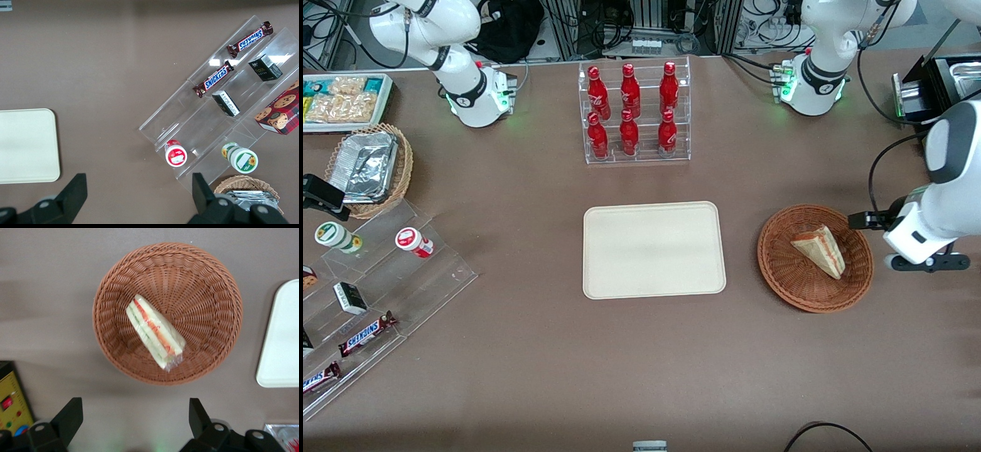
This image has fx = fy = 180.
Prompt: distance the surface at x=155, y=404 and the reddish-brown wicker basket at x=210, y=298
Give it in centimeters. A rough figure will do. Number only.
Response: 33

Prompt: which of the reddish-brown wicker basket at x=210, y=298 and the yellow control box at x=11, y=407 does the camera see from farther away
Response: yellow control box

Prompt: How far off is the surface at x=105, y=398 from whoever took this picture in centimeters? A rough figure will do. Number only.
Response: 51

Prompt: From the camera, how far is the cream tray at x=282, y=340 in centimeters? A rough figure will do. Number only.
Response: 42

Prompt: What's the camera depth reading for the sandwich at x=155, y=332 in centimeters? A rough figure will do. Number only.
Response: 32

